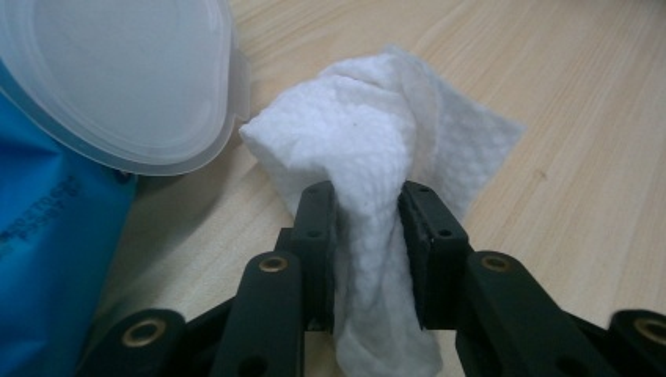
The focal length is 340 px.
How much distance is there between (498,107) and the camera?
6.11 inches

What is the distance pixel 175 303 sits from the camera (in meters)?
0.097

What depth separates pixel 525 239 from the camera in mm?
127

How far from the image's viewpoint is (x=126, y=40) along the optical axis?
0.086 metres

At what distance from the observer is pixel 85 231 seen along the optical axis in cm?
7.1

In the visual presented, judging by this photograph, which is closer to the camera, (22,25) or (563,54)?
(22,25)

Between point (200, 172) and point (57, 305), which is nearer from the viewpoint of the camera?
point (57, 305)

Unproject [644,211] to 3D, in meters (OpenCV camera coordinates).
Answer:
(0.132, 0.010, 0.144)

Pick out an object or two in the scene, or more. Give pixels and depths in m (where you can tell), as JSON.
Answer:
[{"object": "lid", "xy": [117, 77], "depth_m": 0.081}, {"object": "bunched white wipe", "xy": [369, 126]}, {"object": "pack", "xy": [46, 250], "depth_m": 0.063}]

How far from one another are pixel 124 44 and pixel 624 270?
18.2cm

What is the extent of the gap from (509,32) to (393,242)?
0.158 meters

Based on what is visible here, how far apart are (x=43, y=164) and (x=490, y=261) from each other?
0.087 m

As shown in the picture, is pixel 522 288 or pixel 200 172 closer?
pixel 522 288

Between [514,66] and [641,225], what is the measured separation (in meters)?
0.090

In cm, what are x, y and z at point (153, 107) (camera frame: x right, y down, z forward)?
(-4.7, -2.1, 8.8)

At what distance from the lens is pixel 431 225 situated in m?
0.075

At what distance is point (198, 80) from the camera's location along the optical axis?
103 mm

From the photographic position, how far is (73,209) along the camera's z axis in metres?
0.066
